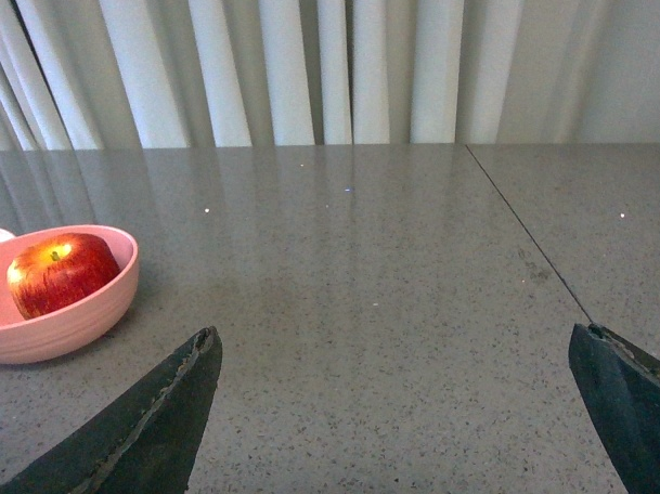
**Question:** up/down in my cam frame to face the bowl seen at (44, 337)
**Answer:** down

**Question:** How far forward must the end effector still travel before its fingertips draw even with the bowl?
**Answer:** 12 cm

**Question:** On which side, left or right, of the fingers is the apple?
**Answer:** left

**Question:** I need to line up with the bowl. How far sideways?
**Answer:** left by 19 cm

**Question:** How far is the apple beyond where the jaws currently end, along the gripper axis?
**Answer:** 17 cm

